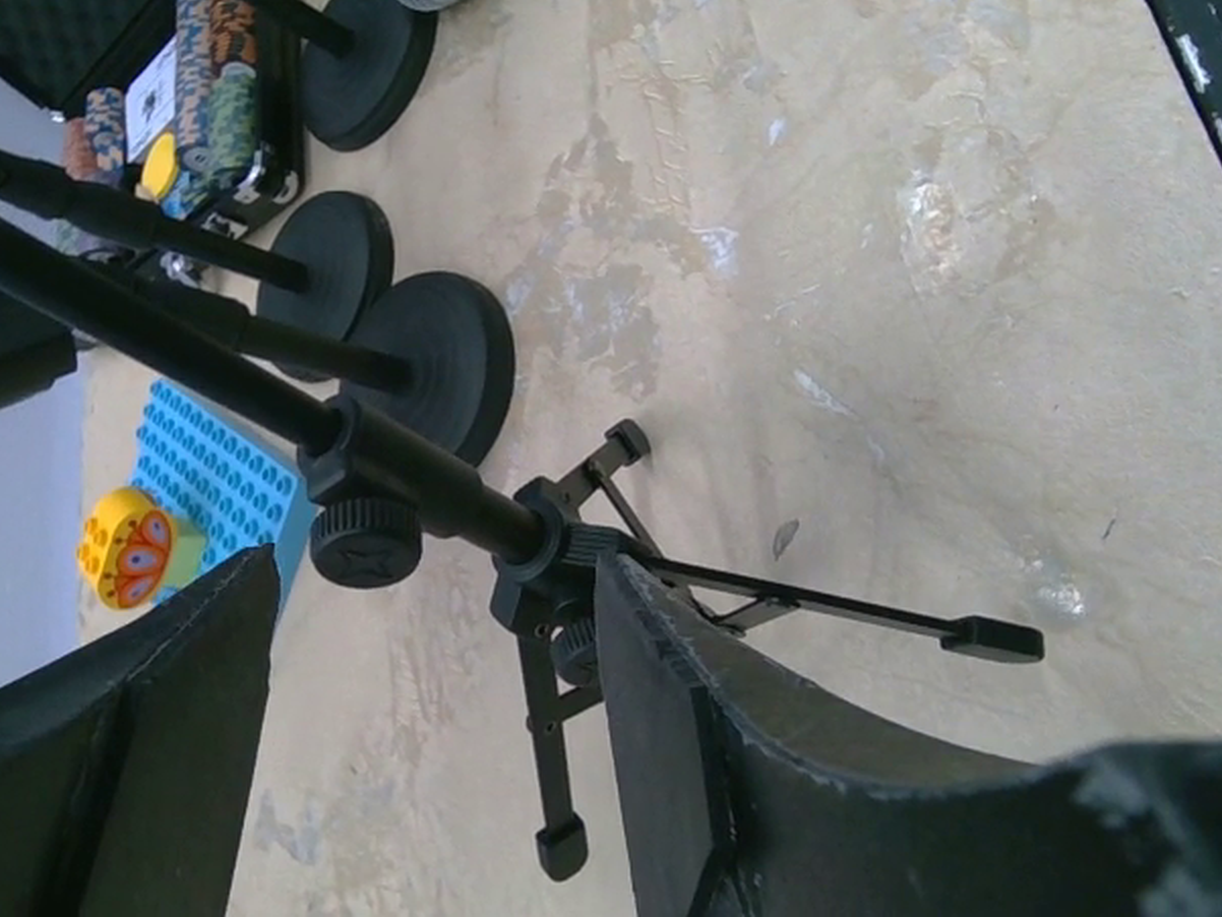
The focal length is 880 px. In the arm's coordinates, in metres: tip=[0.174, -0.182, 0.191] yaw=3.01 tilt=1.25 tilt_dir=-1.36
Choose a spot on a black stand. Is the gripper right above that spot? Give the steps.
Black stand: pixel (371, 37)
Going straight down, the gripper lands at: (866, 622)
Error right in the picture ~ -0.224 m
Error up in the picture ~ 0.324 m
Picture right, in the arm's axes = (cos(yaw), sin(yaw)) = (cos(3.01), sin(3.01)) = (-0.991, 0.131)
Picture up, in the arm's axes = (-sin(yaw), cos(yaw)) = (-0.131, -0.991)
Move = error right * picture right + error up * picture up = -0.224 * (-0.991, 0.131) + 0.324 * (-0.131, -0.991) = (0.180, -0.350) m
New position = tip + move = (0.174, -0.182) + (0.180, -0.350) = (0.354, -0.532) m
Distance to move = sqrt(0.180**2 + (-0.350)**2) = 0.394 m
Lined up (within 0.02 m)? 0.394 >= 0.02, so no
